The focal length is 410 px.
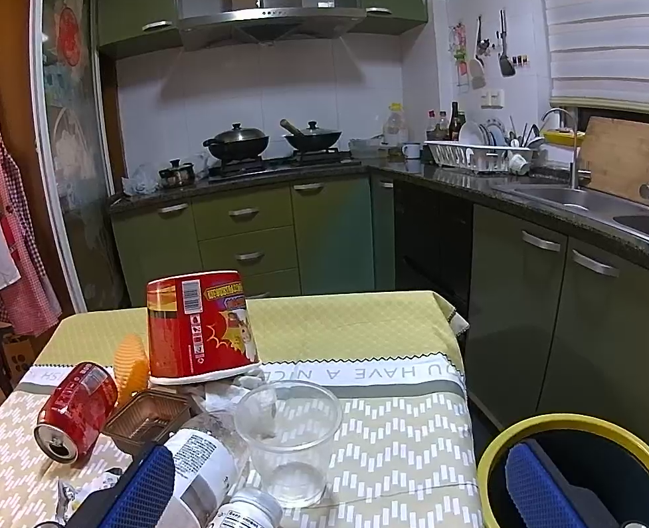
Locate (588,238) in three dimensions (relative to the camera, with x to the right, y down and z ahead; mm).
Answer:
(563, -78, 748)

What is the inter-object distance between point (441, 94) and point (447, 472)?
84.57 inches

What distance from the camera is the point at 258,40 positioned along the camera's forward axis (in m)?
2.088

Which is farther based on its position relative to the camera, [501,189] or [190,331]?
[501,189]

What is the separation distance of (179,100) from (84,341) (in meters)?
1.952

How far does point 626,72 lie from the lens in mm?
1056

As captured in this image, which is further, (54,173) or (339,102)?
(339,102)

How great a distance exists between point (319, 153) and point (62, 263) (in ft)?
4.682

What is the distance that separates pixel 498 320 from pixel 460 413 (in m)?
0.857

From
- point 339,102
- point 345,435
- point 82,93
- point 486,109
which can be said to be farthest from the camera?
point 339,102

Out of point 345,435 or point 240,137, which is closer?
point 345,435

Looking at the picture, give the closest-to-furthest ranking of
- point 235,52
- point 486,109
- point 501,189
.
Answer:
point 501,189
point 486,109
point 235,52

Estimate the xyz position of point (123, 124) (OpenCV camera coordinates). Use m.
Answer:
(-1.157, -0.857, 2.102)

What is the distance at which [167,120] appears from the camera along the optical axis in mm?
2157

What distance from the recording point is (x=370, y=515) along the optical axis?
267 millimetres

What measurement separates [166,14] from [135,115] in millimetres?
655

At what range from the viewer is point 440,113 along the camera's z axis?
2.067 m

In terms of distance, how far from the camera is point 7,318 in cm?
117.1

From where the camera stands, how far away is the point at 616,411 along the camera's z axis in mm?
683

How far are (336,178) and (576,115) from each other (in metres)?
1.154

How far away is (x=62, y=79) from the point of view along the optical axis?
124.5cm

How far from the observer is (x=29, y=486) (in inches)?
11.55

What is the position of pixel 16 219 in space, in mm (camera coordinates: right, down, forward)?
(-1040, -205, 1104)
